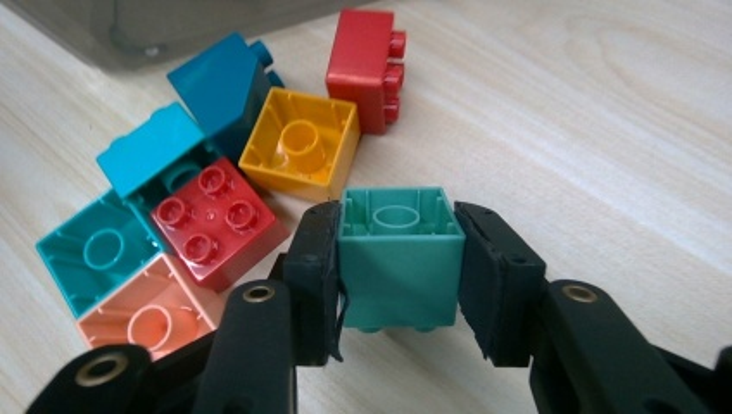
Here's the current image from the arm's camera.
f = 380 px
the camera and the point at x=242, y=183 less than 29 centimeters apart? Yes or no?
Yes.
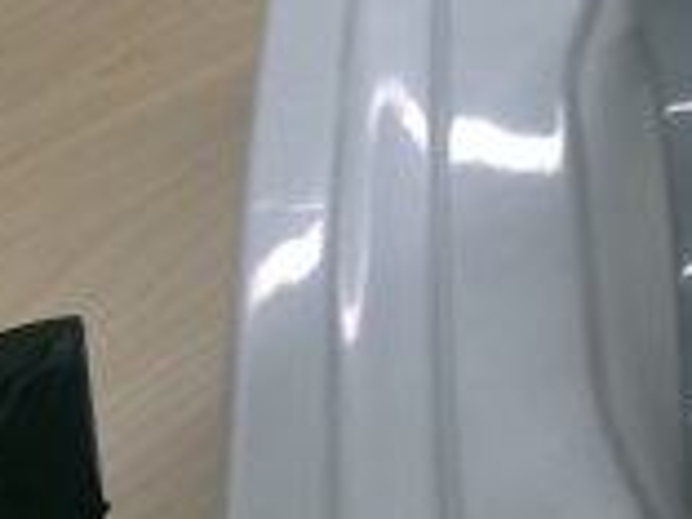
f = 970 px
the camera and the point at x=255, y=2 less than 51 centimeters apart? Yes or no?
Yes.
